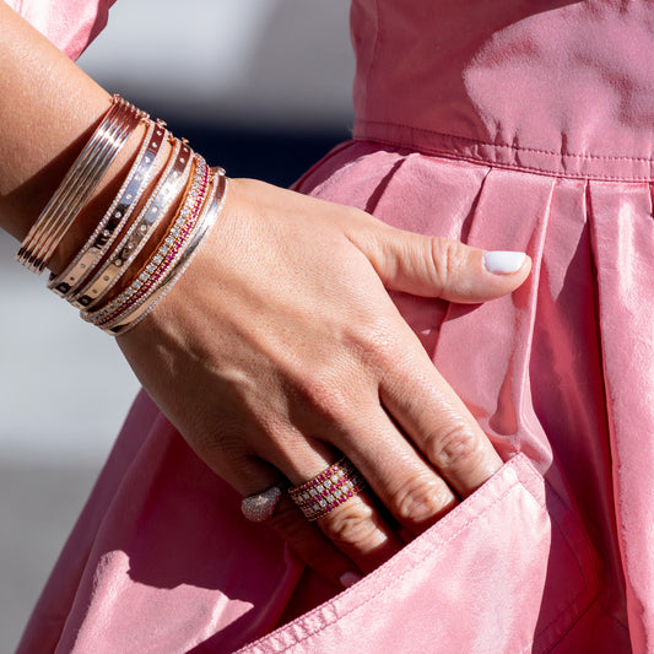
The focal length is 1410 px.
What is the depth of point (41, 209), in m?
0.432
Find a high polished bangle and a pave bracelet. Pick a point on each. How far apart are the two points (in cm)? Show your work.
High polished bangle: pixel (113, 215), depth ~ 42.2 cm
Pave bracelet: pixel (160, 253), depth ~ 42.3 cm
Difference across the image ~ 1.8 cm
Depth difference = 42.3 - 42.2 = 0.1 cm
Total distance = sqrt(difference across the image**2 + depth difference**2) = sqrt(1.8**2 + 0.1**2) = 1.8 cm
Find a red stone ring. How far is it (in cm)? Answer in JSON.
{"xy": [328, 488], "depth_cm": 43.1}
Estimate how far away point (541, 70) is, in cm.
44.5
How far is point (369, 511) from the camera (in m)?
0.435
